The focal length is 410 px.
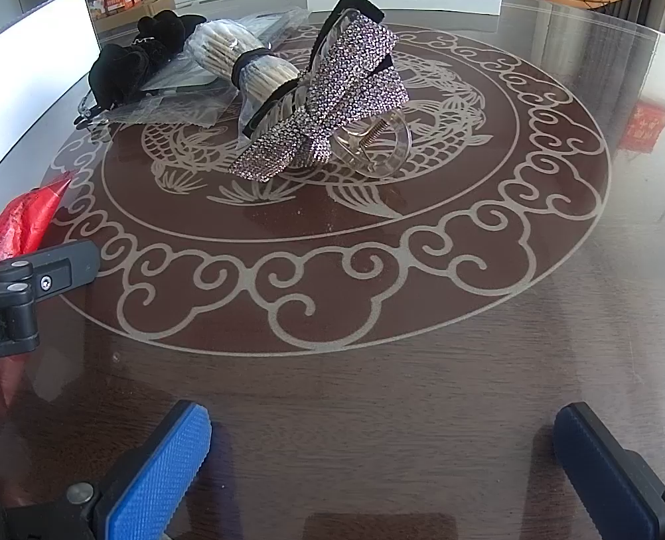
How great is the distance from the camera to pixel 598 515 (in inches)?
2.65

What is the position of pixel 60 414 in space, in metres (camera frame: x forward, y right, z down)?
(0.122, -0.105, 0.052)

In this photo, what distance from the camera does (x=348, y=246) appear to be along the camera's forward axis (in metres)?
0.158

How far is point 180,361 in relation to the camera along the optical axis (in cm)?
13.3

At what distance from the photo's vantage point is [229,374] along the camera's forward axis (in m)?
0.128

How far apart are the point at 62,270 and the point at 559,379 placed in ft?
0.609

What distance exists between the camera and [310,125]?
148mm

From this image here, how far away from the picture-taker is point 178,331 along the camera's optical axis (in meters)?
0.141

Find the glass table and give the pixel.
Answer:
(571, 337)

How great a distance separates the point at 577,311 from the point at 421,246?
0.065m

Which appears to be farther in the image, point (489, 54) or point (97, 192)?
point (489, 54)

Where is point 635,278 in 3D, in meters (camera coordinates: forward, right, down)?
(0.135, 0.124, 0.002)

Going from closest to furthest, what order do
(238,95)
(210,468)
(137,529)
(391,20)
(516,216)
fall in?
(137,529) → (210,468) → (516,216) → (238,95) → (391,20)

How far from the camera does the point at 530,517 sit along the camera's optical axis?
3.51 inches

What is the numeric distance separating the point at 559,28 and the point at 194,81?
1.237 ft

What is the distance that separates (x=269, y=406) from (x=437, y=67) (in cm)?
25.2

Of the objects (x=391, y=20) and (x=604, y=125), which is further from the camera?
(x=391, y=20)

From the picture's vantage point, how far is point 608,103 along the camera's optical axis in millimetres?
228
